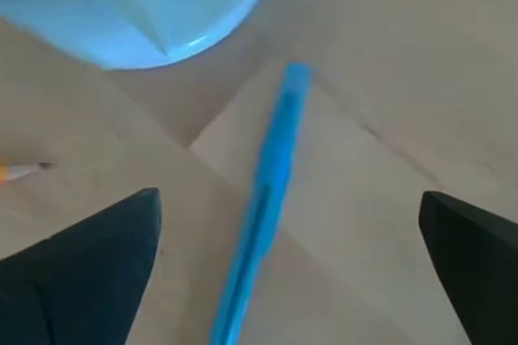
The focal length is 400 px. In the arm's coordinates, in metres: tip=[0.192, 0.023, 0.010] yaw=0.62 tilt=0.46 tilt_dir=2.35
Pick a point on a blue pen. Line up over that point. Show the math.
Blue pen: at (258, 214)
Going straight down, the gripper lands at: (296, 205)
Offset right in the image ≈ -0.013 m
Offset up in the image ≈ -0.002 m
Image right, in the arm's axes = (cos(yaw), sin(yaw)) = (cos(0.62), sin(0.62)) = (0.814, 0.581)
Image up, in the arm's axes = (-sin(yaw), cos(yaw)) = (-0.581, 0.814)
Move = offset right * image right + offset up * image up = -0.013 * (0.814, 0.581) + (-0.002) * (-0.581, 0.814) = (-0.009, -0.009) m
Goal = tip + move = (0.192, 0.023) + (-0.009, -0.009) = (0.183, 0.014) m
Distance to move = sqrt((-0.009)^2 + (-0.009)^2) = 0.013 m
Lined up already (within 0.02 m)? 0.013 < 0.02, so yes
